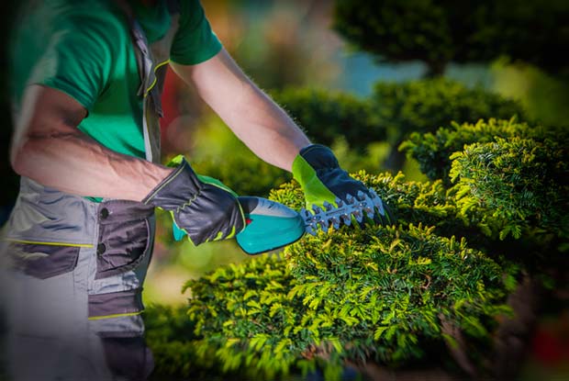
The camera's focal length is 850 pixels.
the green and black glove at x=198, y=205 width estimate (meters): 0.1
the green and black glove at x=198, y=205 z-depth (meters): 1.4
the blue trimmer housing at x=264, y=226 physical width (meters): 0.1
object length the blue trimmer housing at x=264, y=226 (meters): 0.2
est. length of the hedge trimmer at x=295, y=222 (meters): 0.4
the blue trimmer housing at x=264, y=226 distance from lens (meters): 1.4
